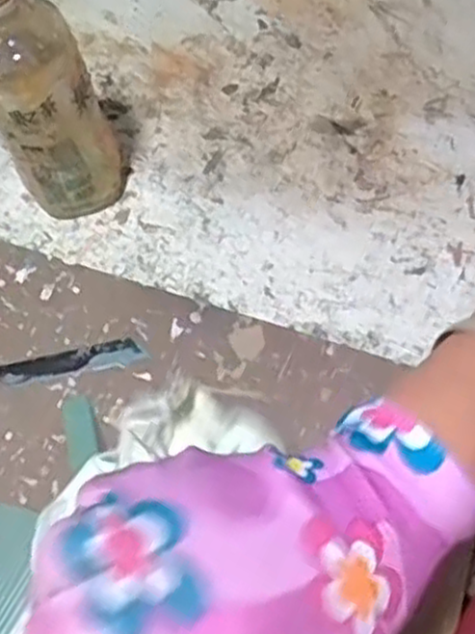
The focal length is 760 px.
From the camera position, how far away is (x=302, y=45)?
0.64 metres

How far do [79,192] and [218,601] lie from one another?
1.262ft

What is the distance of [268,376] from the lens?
48.6 centimetres

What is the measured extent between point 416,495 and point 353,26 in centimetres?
50.0

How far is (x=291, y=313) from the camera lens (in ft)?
1.72

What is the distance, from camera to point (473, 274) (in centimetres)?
52.8

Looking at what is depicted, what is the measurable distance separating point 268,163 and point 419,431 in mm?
360

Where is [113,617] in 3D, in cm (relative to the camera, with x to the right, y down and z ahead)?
(-3.2, 7.8, 20.6)

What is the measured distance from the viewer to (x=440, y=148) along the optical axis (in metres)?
0.57

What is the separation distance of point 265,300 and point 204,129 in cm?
16.7

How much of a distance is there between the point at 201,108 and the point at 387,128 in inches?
6.03

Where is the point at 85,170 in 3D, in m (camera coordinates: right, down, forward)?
(-0.107, -0.104, 0.527)

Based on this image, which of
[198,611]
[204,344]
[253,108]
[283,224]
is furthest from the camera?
[253,108]

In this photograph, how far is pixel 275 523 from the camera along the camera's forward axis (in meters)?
0.23

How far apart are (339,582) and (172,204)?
39.0 cm

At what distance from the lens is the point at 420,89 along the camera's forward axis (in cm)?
60.2

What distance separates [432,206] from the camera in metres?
0.55

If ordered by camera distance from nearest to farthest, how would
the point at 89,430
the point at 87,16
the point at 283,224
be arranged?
1. the point at 89,430
2. the point at 283,224
3. the point at 87,16

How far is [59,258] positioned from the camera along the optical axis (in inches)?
21.18

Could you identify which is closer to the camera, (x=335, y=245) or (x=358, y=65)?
(x=335, y=245)

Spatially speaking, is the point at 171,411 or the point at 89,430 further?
the point at 89,430

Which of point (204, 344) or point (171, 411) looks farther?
point (204, 344)

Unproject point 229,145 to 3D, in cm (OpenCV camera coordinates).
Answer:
(-0.6, -13.7, 59.3)
